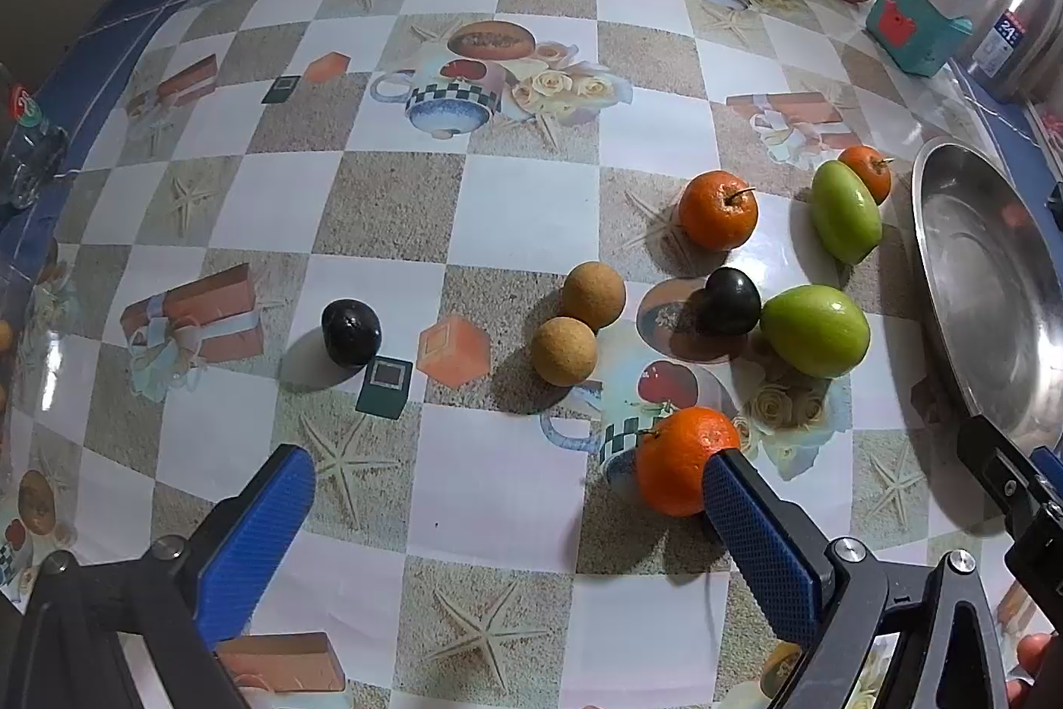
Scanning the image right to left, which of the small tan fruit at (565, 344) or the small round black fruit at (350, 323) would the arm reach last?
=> The small round black fruit
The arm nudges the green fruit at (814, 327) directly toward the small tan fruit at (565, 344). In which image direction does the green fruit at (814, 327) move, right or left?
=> Left
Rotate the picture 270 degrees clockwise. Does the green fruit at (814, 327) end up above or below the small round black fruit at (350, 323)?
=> Above
